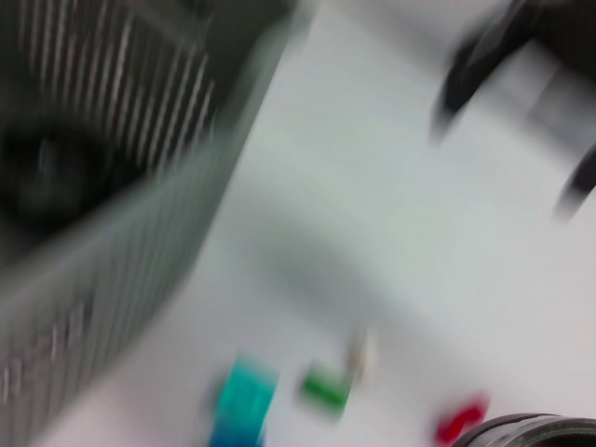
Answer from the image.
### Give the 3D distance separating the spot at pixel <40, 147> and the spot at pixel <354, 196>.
It comes to 11.0 inches.

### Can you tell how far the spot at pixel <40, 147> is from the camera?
Looks like 16.3 inches.

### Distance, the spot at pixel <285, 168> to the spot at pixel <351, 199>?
Roughly 2.8 inches in a straight line.

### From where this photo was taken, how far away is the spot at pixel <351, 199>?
Estimated at 21.5 inches.

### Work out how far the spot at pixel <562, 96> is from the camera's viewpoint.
Roughly 29.8 inches from the viewpoint.

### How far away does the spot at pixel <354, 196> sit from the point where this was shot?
Roughly 21.7 inches from the viewpoint.

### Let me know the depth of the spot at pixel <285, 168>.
I'd say 21.2 inches.

